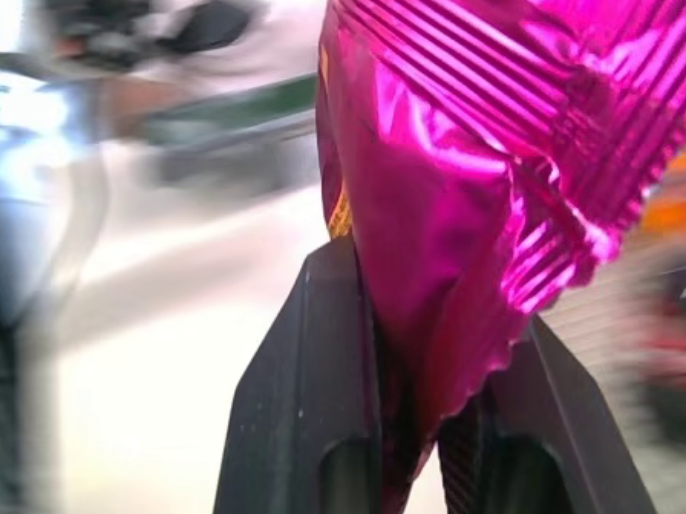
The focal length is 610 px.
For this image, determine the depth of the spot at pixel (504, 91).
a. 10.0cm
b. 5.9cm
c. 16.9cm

b

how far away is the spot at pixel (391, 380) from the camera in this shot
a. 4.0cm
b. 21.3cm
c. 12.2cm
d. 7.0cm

d

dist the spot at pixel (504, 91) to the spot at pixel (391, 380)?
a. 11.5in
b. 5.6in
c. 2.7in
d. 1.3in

d

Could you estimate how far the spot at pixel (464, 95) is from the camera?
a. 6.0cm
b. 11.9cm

a

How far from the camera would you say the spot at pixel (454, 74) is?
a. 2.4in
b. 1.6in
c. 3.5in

a

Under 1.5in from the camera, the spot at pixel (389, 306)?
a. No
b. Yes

a

